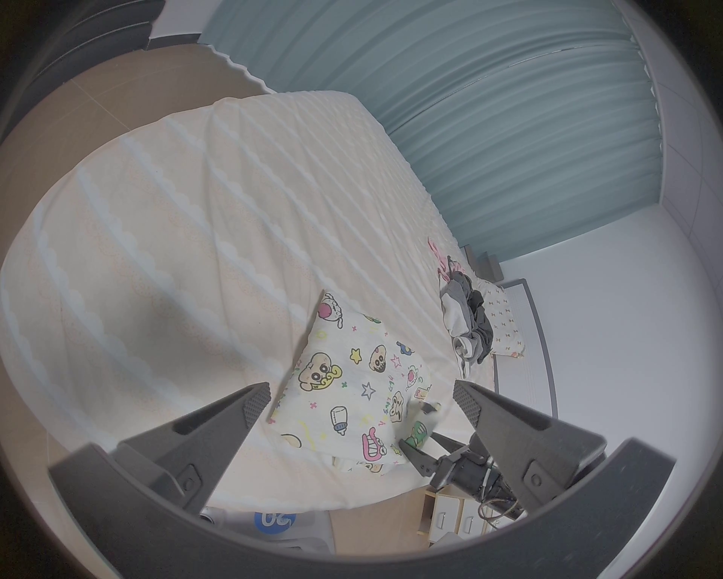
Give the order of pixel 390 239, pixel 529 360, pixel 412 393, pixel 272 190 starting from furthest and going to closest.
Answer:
1. pixel 529 360
2. pixel 390 239
3. pixel 412 393
4. pixel 272 190

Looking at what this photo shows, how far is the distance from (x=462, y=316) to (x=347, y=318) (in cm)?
56.2

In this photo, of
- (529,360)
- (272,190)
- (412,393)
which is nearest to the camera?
(272,190)

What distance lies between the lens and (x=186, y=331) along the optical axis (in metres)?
0.14

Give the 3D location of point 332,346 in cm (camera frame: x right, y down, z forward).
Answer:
(-3.3, 6.9, 22.8)

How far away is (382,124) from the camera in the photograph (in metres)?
1.07

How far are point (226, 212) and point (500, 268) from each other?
2.31 m

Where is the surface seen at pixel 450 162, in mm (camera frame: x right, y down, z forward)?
(661, -930, 1198)

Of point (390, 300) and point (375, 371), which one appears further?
point (390, 300)

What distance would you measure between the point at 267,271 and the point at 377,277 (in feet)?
0.79

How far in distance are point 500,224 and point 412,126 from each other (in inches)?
45.12

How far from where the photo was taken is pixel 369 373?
10.01 inches

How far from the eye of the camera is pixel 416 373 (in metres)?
0.36

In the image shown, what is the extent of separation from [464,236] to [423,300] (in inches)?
59.92

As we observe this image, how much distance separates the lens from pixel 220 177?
20.5 centimetres

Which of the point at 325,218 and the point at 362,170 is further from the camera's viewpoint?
the point at 362,170

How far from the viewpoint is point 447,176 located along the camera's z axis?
4.231 feet

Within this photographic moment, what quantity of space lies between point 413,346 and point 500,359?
1404mm

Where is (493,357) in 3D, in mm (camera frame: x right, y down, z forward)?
(1101, 566, 1371)

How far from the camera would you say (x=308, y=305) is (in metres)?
0.26

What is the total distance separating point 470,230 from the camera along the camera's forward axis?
64.78 inches

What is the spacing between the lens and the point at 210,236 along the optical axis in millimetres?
184

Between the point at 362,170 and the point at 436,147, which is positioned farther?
the point at 436,147
